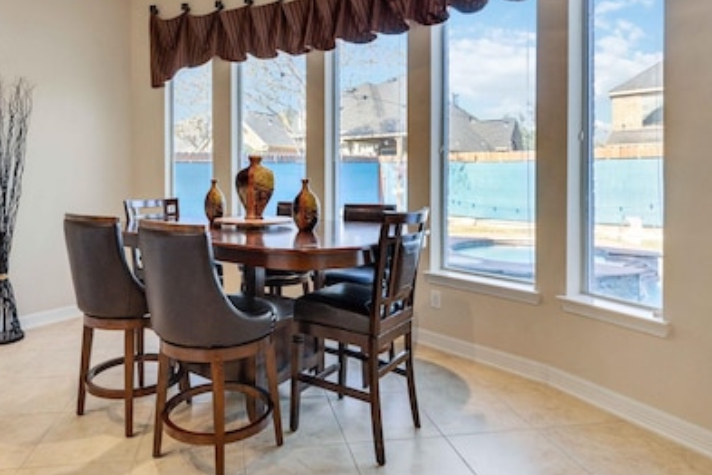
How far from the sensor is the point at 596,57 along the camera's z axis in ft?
8.29

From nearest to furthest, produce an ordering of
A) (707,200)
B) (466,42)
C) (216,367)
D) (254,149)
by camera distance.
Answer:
(216,367) → (707,200) → (466,42) → (254,149)

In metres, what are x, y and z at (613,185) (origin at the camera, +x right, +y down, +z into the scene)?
(1.24, -0.27, 2.55)

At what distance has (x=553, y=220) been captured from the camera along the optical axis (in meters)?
2.69

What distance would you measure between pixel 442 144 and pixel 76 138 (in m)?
2.87

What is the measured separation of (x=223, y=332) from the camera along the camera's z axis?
176 cm

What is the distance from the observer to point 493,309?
2.99m

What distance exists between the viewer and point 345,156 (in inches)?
145

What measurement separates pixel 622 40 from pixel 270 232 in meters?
1.93

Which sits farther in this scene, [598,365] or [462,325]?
[462,325]

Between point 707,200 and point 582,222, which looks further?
point 582,222

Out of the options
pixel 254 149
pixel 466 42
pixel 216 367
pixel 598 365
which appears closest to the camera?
pixel 216 367

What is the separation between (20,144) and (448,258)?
3108 millimetres

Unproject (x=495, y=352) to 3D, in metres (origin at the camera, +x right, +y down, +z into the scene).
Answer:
(0.78, 0.64, 3.01)

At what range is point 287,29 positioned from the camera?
3513mm

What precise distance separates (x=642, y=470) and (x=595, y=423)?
0.35m

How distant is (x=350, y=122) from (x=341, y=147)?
8.0 inches

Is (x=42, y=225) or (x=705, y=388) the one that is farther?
(x=42, y=225)

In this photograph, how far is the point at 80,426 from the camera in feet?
7.00

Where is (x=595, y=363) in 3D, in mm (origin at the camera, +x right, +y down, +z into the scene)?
(1126, 585, 2586)

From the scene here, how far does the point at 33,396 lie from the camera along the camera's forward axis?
2.39m

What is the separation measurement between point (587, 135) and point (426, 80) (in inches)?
39.8

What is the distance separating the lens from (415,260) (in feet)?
7.06
